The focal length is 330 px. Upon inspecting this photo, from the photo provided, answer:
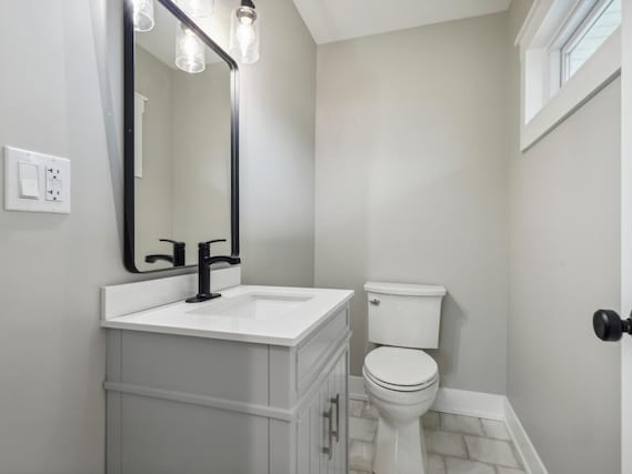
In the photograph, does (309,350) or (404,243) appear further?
(404,243)

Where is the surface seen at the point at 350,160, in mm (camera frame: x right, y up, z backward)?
(243, 544, -2318)

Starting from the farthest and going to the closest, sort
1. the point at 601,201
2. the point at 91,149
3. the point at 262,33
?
the point at 262,33 → the point at 601,201 → the point at 91,149

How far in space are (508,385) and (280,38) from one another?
2.41 metres

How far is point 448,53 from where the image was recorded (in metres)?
2.13

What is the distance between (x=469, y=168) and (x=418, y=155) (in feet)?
1.06

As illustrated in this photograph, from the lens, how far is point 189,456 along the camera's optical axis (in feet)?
2.49

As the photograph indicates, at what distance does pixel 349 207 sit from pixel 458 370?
1.28 metres

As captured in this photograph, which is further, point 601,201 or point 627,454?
point 601,201

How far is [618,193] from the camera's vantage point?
0.90 m

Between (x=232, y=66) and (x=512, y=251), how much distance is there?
5.86ft

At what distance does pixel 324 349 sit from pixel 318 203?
153 cm

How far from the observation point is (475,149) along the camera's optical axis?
6.83ft

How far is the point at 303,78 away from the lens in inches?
83.9

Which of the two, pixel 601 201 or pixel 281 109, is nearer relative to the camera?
pixel 601 201

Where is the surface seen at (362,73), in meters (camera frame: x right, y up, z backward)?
(0.33, 1.15, -2.30)

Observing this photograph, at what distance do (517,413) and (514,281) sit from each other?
0.71 meters

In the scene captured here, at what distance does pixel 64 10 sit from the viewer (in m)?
0.71

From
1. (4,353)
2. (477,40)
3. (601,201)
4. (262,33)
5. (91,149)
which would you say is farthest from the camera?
(477,40)

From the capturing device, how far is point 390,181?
7.32 feet

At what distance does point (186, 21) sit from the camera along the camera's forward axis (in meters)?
1.10

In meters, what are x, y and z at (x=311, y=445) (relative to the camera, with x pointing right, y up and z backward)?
(-0.01, -0.54, -0.85)

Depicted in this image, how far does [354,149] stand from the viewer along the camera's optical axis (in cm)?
231
